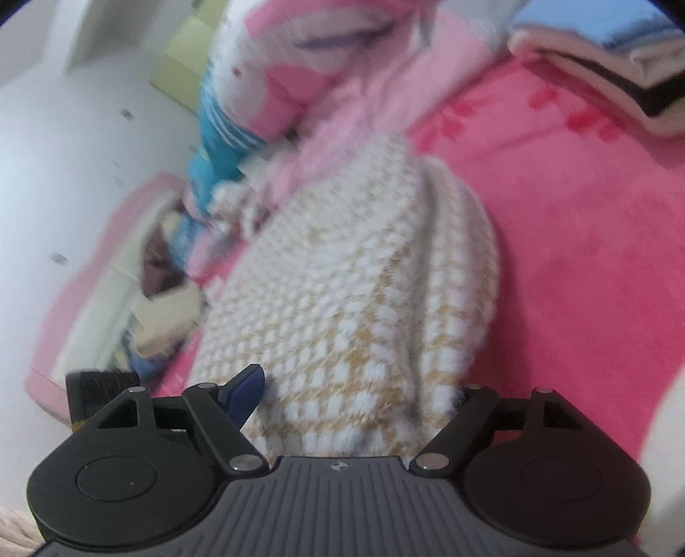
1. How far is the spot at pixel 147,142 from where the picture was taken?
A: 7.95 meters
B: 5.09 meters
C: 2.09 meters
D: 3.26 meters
C
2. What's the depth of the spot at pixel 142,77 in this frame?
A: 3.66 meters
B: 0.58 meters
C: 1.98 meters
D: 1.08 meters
C
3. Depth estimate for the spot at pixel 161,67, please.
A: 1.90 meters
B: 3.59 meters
A
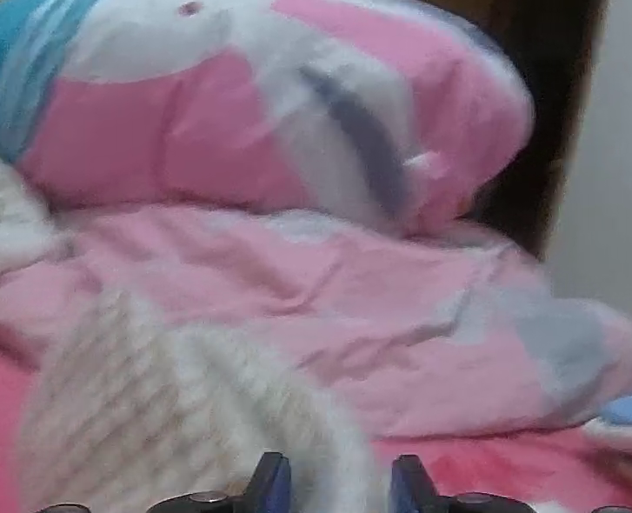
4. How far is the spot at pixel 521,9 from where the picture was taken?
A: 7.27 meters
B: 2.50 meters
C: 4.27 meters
B
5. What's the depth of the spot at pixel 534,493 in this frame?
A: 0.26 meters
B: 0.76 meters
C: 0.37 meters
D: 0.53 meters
D
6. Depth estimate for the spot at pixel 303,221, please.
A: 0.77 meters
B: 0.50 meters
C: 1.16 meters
A
